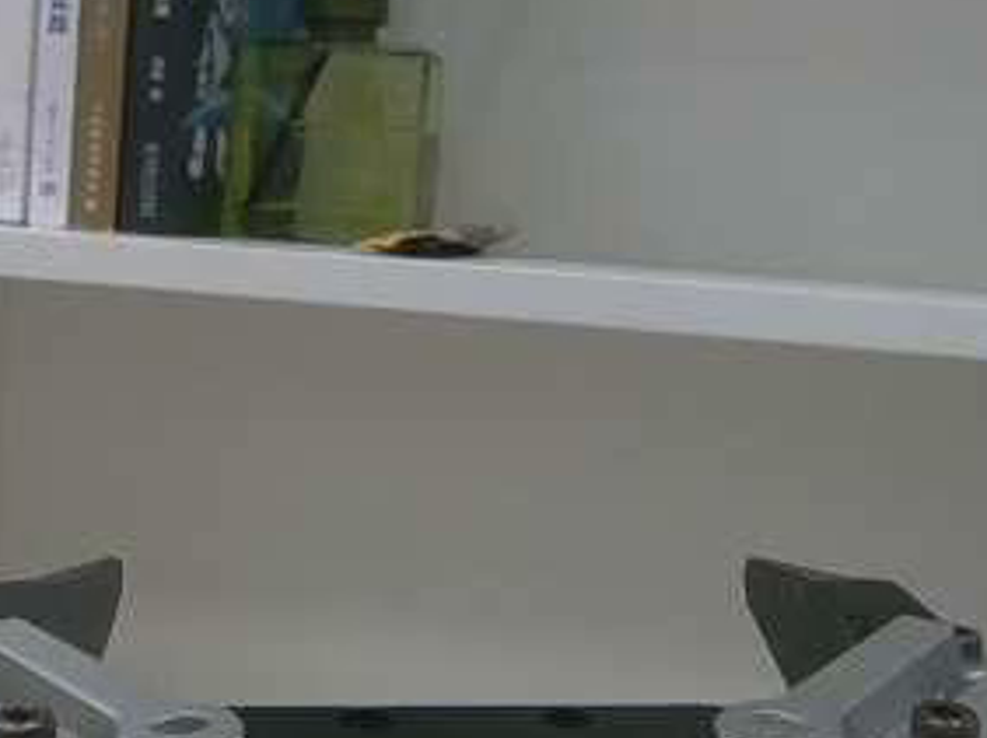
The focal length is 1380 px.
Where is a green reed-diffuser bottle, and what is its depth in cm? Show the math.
Pixel: (334, 162)
Edge pixels: (235, 109), (435, 116)
Apparent size = sqrt((435 - 235)^2 + (116 - 109)^2) = 200 px
Physical size: about 8.9 cm
Distance from the camera = focal length * physical size / apparent size = 1380 * 8.9 / 200 = 61.4 cm
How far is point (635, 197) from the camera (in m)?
0.70
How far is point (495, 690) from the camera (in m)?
0.72
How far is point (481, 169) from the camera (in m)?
0.72
